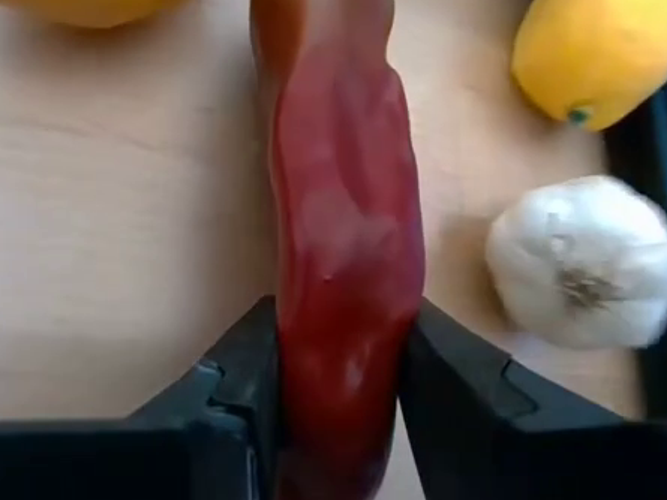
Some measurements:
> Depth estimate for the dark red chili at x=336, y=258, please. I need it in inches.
3.3 inches
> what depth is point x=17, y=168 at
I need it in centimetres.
10.6 centimetres
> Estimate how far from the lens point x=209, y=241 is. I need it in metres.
0.125 metres
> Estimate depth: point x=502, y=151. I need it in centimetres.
18.7 centimetres
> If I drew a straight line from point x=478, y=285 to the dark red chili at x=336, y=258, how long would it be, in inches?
3.7 inches
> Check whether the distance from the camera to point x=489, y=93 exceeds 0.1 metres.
yes
